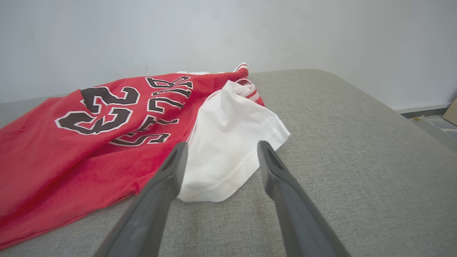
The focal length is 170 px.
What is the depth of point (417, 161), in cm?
19.0
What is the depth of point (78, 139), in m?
0.176
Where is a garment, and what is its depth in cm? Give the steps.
Position in the image: (235, 123)
Edges: (196, 121), (250, 175)
Size in pixels = √((250 - 196)² + (175 - 121)²) = 76 px
Real size ≈ 7.6 cm
Depth = focal length · real size / size in pixels = 170 · 7.6 / 76 = 17.0 cm
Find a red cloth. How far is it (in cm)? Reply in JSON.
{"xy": [73, 170], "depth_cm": 16.9}
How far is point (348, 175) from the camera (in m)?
0.176
